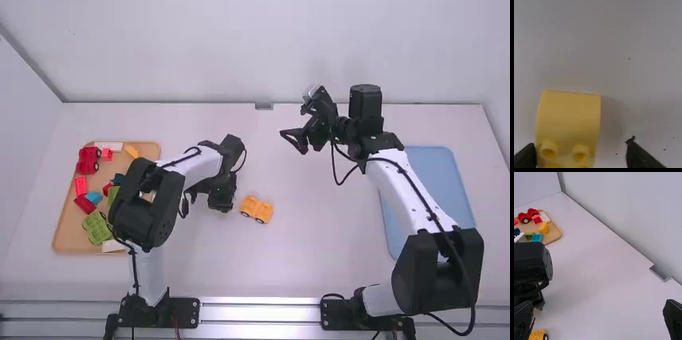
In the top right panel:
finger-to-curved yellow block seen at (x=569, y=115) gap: 2.8 cm
